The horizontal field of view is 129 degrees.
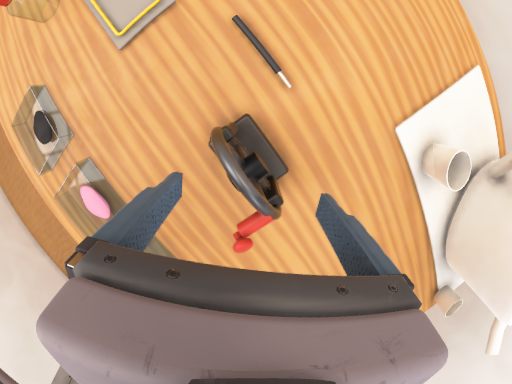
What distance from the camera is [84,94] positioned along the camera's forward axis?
0.27m

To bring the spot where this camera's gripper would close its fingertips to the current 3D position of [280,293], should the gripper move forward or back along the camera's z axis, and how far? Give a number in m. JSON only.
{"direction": "back", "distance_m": 0.140}

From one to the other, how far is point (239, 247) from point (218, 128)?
113mm

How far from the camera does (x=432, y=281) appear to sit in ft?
1.42

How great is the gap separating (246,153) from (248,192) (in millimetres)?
105

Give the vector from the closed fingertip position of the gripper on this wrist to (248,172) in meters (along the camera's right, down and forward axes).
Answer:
(-0.003, -0.022, 0.014)

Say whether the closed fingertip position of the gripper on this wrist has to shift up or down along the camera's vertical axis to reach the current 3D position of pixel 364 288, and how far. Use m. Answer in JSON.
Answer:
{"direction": "down", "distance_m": 0.034}

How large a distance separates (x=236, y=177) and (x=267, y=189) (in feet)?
0.28

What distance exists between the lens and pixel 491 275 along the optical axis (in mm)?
221

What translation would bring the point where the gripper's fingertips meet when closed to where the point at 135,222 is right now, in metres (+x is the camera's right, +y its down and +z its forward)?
(-0.060, 0.014, -0.098)

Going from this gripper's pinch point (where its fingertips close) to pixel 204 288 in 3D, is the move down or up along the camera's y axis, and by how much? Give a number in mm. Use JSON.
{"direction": "down", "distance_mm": 27}

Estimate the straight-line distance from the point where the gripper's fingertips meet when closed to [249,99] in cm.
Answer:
15.0

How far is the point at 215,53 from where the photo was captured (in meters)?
0.26

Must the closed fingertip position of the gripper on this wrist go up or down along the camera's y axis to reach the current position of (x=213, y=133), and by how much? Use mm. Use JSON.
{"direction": "up", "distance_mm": 56}

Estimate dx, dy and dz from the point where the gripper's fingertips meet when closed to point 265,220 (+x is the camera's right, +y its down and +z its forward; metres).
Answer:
(0.013, 0.023, -0.003)

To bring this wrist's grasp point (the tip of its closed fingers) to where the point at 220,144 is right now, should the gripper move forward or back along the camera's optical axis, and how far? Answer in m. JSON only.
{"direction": "back", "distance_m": 0.021}

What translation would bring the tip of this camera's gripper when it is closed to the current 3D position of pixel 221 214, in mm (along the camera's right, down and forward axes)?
(-49, 32, 140)

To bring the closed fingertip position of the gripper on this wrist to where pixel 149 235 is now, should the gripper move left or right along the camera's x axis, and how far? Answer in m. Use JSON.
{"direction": "left", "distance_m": 0.062}

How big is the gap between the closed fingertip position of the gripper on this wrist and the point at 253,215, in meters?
0.02

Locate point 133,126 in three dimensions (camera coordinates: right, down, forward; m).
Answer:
(-0.182, -0.097, 0.295)
